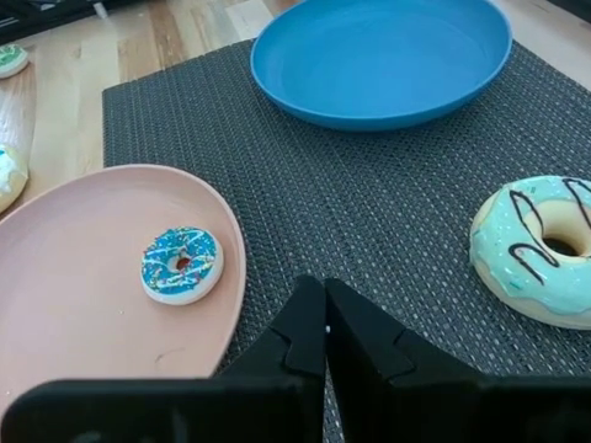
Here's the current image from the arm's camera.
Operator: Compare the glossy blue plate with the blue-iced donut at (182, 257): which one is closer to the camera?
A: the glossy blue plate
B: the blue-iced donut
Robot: B
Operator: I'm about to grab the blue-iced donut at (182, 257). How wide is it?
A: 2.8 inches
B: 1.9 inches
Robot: B
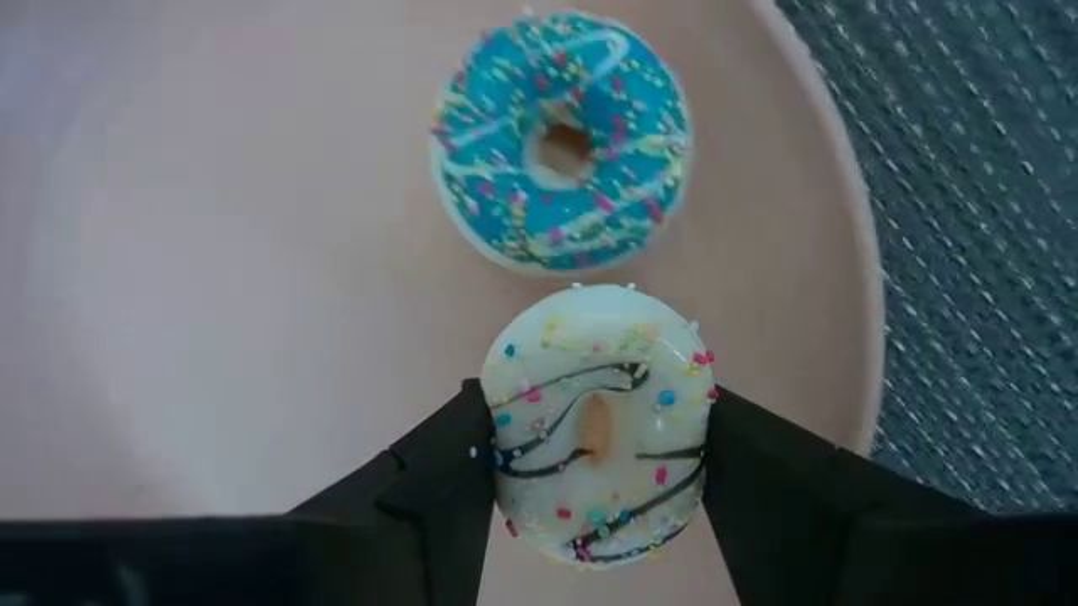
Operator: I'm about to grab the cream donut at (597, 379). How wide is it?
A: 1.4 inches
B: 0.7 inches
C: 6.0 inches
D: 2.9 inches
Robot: A
